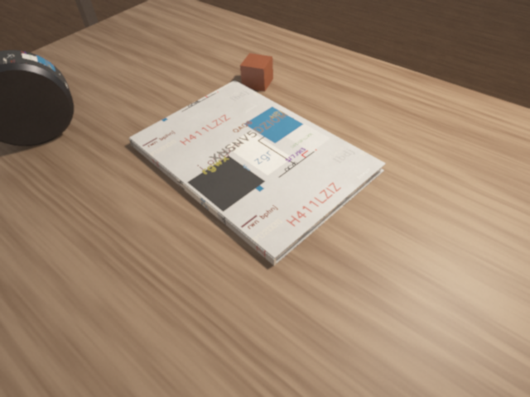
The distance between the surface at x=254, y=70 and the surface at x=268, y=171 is 14.2 cm.
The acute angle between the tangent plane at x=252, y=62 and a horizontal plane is 1 deg.
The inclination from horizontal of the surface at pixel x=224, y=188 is 0 deg.
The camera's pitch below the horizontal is 48 deg.
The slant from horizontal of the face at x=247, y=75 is 90 deg.
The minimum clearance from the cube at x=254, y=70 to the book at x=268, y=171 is 0.5 cm.
